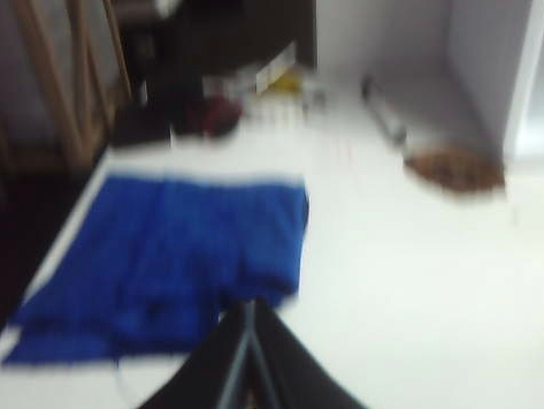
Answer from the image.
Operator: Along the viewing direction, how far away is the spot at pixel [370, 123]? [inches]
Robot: 25.2 inches
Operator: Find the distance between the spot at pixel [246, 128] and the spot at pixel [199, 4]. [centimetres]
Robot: 318.0 centimetres
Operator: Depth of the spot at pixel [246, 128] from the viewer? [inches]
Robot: 26.0 inches
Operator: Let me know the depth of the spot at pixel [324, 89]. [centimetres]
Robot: 72.2 centimetres
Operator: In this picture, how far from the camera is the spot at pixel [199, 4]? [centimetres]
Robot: 353.3 centimetres
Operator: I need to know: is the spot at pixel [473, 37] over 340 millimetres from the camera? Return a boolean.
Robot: true
